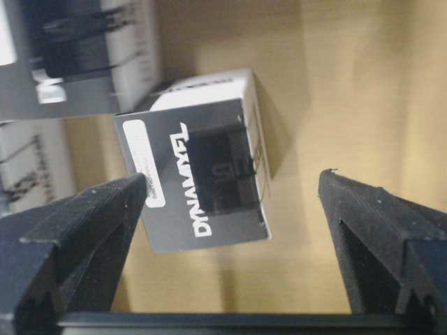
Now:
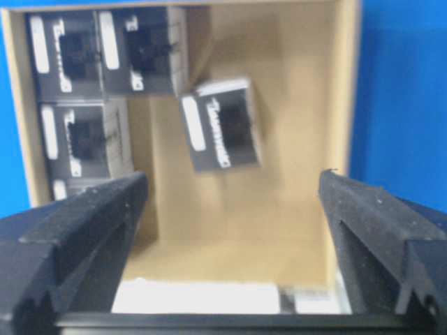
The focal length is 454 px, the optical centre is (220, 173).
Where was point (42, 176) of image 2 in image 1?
out of view
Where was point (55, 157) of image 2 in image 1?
out of view
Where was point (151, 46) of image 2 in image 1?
[70, 17]
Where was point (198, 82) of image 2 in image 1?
[173, 80]
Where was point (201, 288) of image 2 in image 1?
out of view
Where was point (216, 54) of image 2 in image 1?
[202, 27]
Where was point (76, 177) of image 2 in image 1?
out of view
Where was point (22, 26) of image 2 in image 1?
out of view
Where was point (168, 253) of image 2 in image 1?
out of view
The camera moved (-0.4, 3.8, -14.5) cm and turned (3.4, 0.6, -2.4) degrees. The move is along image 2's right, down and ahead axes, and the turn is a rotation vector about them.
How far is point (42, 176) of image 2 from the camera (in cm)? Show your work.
Same point in image 1: out of view, so can't triangulate
Depth ≈ 33.0 cm
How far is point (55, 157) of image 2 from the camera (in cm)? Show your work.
Same point in image 1: out of view, so can't triangulate
Depth ≈ 33.1 cm
